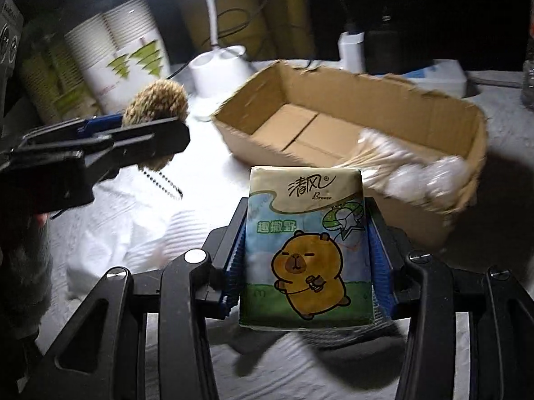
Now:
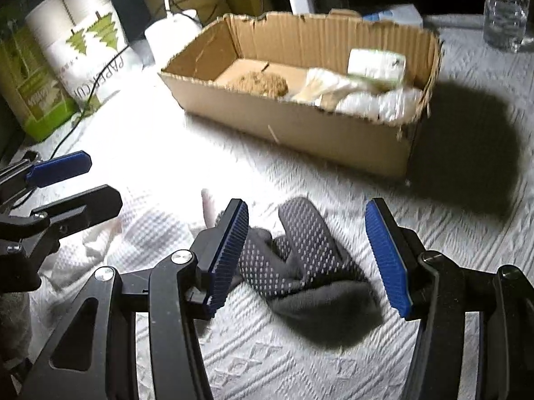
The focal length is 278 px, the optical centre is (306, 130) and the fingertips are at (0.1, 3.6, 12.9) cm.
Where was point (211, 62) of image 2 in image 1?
[260, 107]
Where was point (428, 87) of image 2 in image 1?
[473, 173]
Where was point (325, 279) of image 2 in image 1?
[370, 336]
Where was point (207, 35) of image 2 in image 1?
[258, 81]
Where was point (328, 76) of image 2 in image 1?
[381, 143]
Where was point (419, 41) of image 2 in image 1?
[467, 114]
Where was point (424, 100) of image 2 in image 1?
[470, 185]
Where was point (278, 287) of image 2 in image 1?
[330, 341]
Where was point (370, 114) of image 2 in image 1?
[420, 192]
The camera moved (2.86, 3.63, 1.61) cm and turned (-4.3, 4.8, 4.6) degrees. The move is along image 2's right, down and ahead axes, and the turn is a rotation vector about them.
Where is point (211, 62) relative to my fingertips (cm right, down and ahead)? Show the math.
Same point in image 1: (260, 107)
Lens distortion: too large to triangulate
Estimated depth ≈ 32.7 cm
Right of the camera ≈ -11.9 cm
Down from the camera ≈ -8.5 cm
Offset = (right, down, depth) − fingertips = (-11.9, -8.5, 32.7) − (0.1, 3.6, 12.9) = (-12.0, -12.1, 19.8) cm
Is that point where the fingertips would close? no
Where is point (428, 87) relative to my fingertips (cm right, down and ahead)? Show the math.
Same point in image 1: (473, 173)
Lens distortion: too large to triangulate
Estimated depth ≈ 17.1 cm
Right of the camera ≈ 8.1 cm
Down from the camera ≈ -2.9 cm
Offset = (right, down, depth) − fingertips = (8.1, -2.9, 17.1) − (0.1, 3.6, 12.9) = (8.0, -6.5, 4.2) cm
Is that point where the fingertips would close? no
